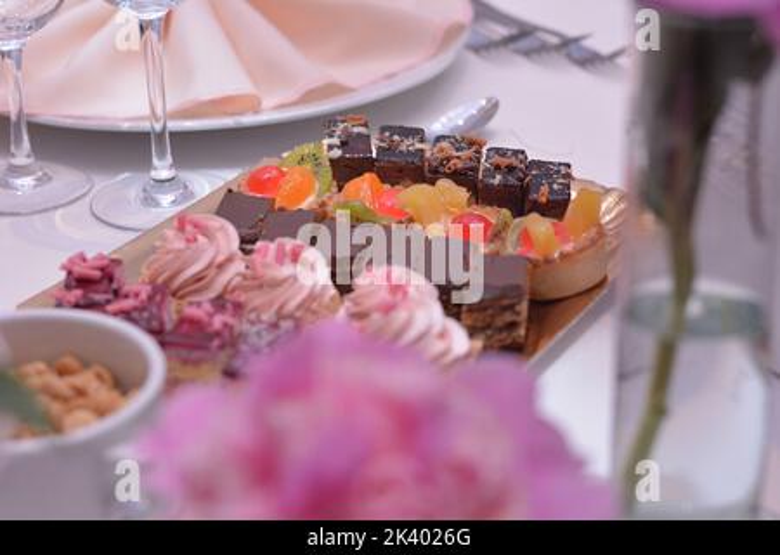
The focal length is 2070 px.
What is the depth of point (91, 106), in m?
1.223
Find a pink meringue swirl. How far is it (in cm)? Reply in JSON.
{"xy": [406, 314], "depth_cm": 92.8}
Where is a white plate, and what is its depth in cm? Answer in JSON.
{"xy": [283, 111], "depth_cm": 121.3}
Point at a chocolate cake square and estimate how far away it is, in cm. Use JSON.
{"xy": [500, 304], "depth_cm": 96.4}
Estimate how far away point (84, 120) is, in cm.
120.9
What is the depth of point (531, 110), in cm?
127.1
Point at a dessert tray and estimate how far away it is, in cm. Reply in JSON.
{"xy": [380, 195], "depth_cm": 108.7}
